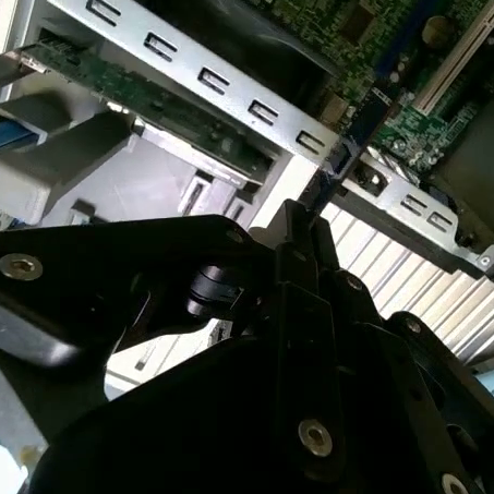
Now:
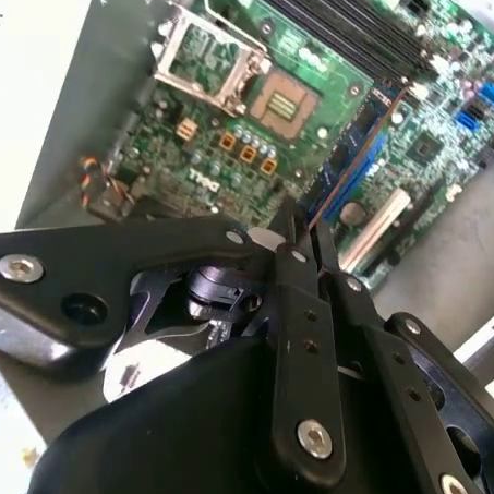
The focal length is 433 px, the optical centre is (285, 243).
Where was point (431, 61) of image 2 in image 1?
out of view
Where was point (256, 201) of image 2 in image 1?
[320, 16]
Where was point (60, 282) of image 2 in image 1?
on the gripper
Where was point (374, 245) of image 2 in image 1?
[457, 80]
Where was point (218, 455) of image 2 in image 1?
on the gripper
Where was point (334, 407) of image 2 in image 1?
on the gripper
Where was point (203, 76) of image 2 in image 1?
out of view
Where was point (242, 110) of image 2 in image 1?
out of view
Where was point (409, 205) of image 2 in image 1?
out of view
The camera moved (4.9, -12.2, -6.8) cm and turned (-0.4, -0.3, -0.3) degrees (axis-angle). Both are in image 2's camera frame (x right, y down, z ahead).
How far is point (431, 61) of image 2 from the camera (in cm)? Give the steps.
In image 1: out of view, so can't triangulate
Depth ~ 29.3 cm
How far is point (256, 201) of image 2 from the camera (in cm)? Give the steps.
In image 1: (320, 16)
Lens distortion: small
Without the rotation = (320, 16) rotated by (0.4, 0.3, 0.3) degrees = (324, 12)
Disparity in y = 12 - 201 = -189 px
Pixels from centre = 12 - 243 = -231 px
Depth = (focal length * move down - pixels from centre * move ahead) / disparity = (433 * (-12.2) - (-231) * (-6.8)) / (-189) = (-5282.6 - 1570.8) / (-189) = -6853.4 / (-189) = 36.3 cm
